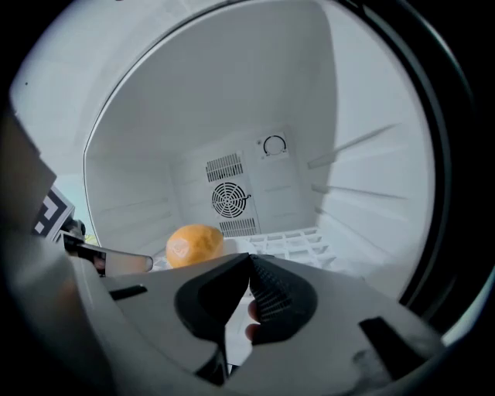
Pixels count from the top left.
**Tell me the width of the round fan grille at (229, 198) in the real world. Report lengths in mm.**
79 mm.

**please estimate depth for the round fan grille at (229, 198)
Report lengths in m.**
0.248 m.

